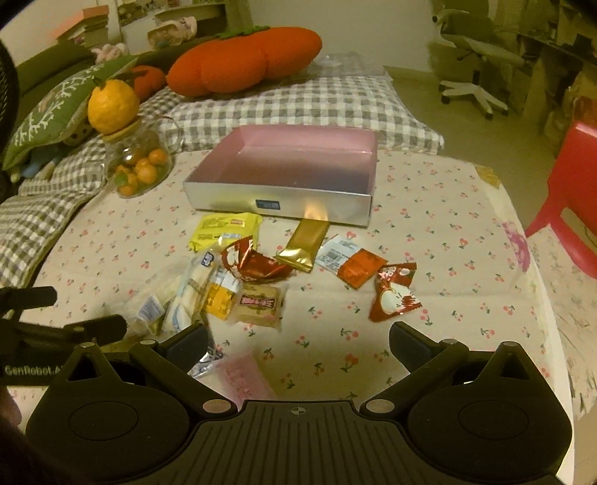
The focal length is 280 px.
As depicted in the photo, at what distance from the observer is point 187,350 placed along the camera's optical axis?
10.4cm

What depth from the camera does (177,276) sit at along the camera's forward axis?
29.2 centimetres

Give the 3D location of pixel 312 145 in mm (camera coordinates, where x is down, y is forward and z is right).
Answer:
(-199, 468, 23)

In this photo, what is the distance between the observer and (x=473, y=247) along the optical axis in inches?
12.23

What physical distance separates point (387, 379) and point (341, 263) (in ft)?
0.425

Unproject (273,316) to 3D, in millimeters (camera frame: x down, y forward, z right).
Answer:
(54, 253, -24)

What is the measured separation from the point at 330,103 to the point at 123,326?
1.593 feet

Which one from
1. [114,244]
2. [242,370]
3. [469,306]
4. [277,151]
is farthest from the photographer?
[277,151]

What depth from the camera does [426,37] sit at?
57.76 inches

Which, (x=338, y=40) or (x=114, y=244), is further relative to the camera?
(x=338, y=40)

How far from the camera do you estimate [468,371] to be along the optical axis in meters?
0.074

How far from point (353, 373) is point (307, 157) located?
1.154 feet

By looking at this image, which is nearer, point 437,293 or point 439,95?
point 437,293

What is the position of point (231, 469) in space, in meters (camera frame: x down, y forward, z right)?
(0.037, 0.037, -0.012)

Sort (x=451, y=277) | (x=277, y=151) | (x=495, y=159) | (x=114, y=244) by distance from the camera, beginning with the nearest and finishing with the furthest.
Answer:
1. (x=451, y=277)
2. (x=114, y=244)
3. (x=277, y=151)
4. (x=495, y=159)

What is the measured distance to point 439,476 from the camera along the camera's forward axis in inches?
1.29

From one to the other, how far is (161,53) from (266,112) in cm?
67.2

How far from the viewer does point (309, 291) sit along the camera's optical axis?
29.0cm

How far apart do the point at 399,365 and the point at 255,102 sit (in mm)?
510

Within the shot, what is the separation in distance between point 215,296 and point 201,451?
9.95 inches

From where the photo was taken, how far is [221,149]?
1.408 feet

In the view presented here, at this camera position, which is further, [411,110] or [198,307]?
[411,110]

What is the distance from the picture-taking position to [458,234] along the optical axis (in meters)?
0.326
